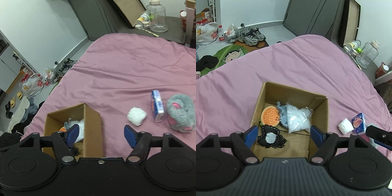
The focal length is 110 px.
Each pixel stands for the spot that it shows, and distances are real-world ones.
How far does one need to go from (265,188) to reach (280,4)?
5.504ft

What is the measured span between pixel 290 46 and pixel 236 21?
100.6cm

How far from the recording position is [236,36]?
3.143 ft

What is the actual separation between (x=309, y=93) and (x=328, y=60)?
32.3 cm

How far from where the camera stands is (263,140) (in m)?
0.241

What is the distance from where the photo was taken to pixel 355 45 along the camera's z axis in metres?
0.743

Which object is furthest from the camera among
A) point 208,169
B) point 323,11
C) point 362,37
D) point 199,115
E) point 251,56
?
point 323,11

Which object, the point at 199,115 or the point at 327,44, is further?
the point at 327,44

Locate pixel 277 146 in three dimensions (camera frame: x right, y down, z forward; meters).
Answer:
(-0.039, 0.119, 0.256)

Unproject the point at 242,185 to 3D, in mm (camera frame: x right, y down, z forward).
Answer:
(-23, 41, 36)

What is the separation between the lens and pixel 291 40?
506 mm

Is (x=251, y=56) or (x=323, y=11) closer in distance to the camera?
(x=251, y=56)

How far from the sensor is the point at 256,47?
1.041 meters

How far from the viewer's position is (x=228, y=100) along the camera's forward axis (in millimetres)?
283

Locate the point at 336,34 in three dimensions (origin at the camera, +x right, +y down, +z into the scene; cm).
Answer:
(31.7, -45.7, 68.0)

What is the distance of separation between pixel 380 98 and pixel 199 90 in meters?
0.838

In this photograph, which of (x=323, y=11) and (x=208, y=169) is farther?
(x=323, y=11)

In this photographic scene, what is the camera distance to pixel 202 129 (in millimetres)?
209

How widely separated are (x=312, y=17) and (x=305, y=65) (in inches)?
42.53

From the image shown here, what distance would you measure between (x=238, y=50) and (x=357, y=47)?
1108 mm

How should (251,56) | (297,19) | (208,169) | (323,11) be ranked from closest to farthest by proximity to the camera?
1. (208,169)
2. (251,56)
3. (323,11)
4. (297,19)

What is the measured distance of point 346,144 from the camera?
8.8cm

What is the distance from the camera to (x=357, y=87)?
483mm
